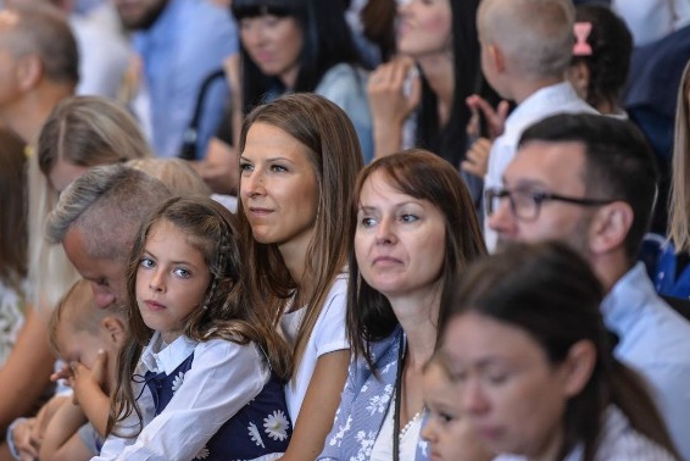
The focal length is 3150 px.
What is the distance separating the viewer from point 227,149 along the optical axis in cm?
959

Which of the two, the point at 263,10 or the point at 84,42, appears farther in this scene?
the point at 84,42

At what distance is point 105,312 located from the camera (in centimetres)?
732

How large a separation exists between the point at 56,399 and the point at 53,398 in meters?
0.19

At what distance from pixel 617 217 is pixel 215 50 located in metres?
7.11

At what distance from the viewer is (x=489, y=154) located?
818 cm

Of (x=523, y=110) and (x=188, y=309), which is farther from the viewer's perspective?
(x=523, y=110)

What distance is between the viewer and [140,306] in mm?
6441

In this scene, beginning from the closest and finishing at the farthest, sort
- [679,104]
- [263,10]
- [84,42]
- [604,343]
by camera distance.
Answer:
[604,343]
[679,104]
[263,10]
[84,42]

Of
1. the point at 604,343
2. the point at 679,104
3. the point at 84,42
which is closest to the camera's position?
the point at 604,343

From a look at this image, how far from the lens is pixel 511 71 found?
8.15 metres

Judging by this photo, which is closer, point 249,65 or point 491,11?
point 491,11

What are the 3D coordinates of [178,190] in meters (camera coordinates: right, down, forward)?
(-0.39, -0.09, 7.42)

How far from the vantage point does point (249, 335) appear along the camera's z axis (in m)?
6.37

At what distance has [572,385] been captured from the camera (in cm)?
446

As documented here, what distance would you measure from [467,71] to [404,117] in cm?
23

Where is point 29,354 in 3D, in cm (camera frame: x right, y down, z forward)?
(-82, 32, 815)

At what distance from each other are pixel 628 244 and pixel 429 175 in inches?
37.5

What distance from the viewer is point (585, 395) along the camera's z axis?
14.8ft

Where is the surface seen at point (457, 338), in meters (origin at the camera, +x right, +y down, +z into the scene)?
(0.16, 0.15, 4.46)

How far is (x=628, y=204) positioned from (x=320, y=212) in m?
1.84

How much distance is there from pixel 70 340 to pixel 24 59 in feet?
10.6

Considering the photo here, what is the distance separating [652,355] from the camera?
481 centimetres
